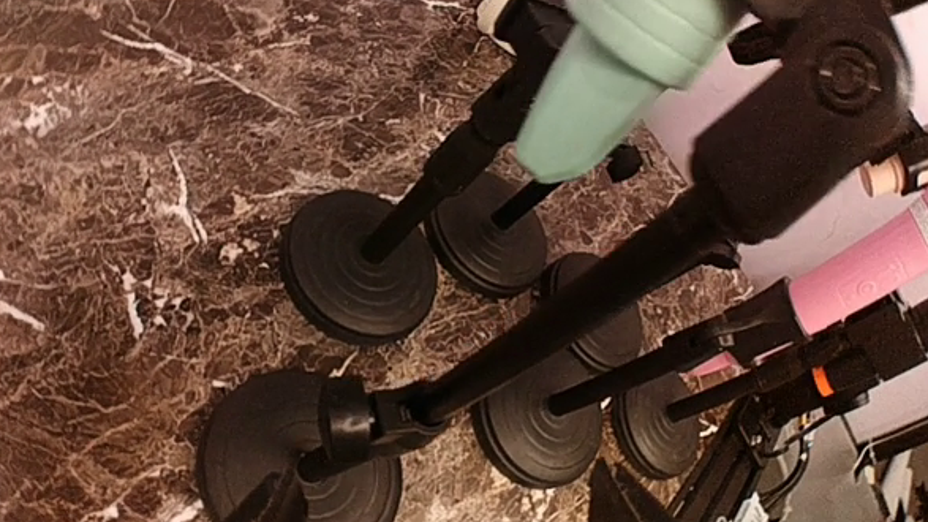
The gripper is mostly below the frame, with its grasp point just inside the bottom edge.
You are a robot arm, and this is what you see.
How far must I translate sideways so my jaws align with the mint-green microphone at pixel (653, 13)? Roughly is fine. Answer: Looks like 4 centimeters to the right.
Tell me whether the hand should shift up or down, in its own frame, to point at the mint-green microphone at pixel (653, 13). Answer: Shift up.
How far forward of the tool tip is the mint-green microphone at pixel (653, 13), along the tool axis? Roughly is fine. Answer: About 3 centimeters.
